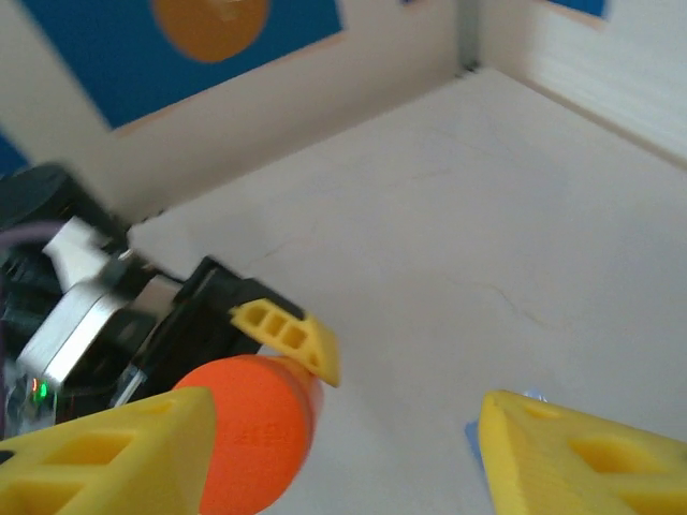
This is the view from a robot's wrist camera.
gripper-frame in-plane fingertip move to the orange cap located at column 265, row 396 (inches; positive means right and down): (-1.1, 1.2)
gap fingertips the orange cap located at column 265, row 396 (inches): 2.1
